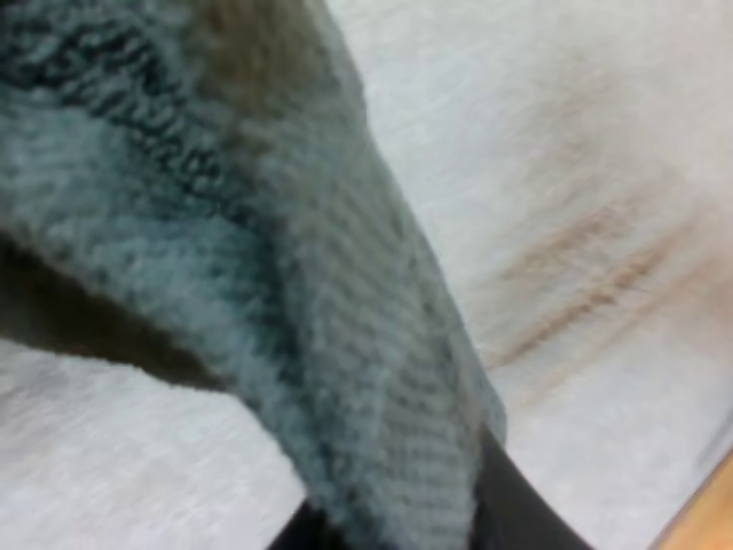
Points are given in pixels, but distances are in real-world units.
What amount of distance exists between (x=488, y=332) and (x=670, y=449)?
180 mm

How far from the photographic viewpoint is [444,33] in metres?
0.37

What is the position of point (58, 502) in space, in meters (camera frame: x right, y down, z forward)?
(-0.109, 0.073, 0.237)

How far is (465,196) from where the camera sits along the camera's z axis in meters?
0.37

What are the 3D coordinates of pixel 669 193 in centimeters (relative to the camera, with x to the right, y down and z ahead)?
(19.6, -6.4, 47.9)

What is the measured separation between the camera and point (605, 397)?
41.9 centimetres

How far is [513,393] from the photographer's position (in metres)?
0.37

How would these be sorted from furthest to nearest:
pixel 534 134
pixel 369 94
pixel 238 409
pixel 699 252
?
1. pixel 699 252
2. pixel 534 134
3. pixel 369 94
4. pixel 238 409

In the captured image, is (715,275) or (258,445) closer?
(258,445)

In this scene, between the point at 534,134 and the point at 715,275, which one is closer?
the point at 534,134

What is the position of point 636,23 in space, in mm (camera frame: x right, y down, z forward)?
(171, -178, 474)

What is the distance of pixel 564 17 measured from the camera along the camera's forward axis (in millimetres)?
430

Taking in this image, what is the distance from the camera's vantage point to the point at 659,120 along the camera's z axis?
47.9 cm

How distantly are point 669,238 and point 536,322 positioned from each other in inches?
5.80

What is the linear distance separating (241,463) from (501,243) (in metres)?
0.18

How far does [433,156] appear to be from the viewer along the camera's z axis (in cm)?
35.7

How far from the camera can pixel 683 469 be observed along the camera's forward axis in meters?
0.46

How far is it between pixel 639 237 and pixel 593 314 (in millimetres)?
71

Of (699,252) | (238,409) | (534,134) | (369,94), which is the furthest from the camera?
(699,252)

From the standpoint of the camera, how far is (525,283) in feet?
1.27

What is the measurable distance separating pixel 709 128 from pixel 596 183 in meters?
0.15

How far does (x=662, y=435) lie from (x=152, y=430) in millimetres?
331

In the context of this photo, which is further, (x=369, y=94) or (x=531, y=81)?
(x=531, y=81)
